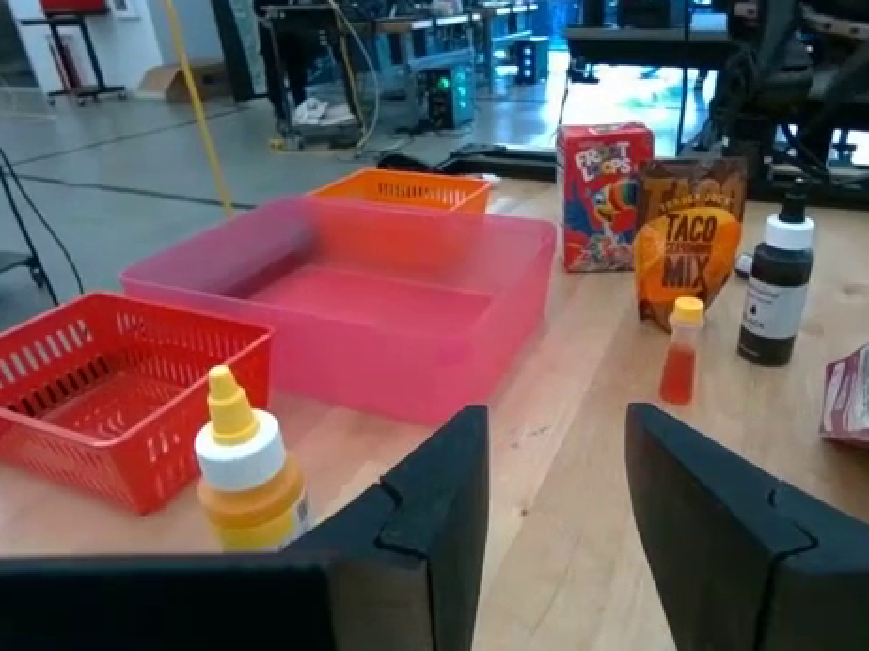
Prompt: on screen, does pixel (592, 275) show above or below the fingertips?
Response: Above

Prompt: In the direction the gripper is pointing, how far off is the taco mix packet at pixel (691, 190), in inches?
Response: 12.5 in

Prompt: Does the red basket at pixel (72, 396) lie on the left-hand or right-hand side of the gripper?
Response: Left

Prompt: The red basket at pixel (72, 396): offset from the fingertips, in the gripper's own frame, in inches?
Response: Left 10.9 in; down 4.7 in; forward 9.5 in

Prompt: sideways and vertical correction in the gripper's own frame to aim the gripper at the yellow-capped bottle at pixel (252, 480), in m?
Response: Left 0.090 m; down 0.062 m

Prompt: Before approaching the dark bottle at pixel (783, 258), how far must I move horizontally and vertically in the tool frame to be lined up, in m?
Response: Right 0.161 m; down 0.036 m

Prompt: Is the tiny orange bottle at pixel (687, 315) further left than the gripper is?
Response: No

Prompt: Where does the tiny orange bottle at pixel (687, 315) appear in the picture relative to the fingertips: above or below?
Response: Above

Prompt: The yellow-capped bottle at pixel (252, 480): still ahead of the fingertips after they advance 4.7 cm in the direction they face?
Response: Yes

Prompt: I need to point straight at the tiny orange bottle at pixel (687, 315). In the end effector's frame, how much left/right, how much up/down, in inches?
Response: Right 3.8 in; down 2.3 in

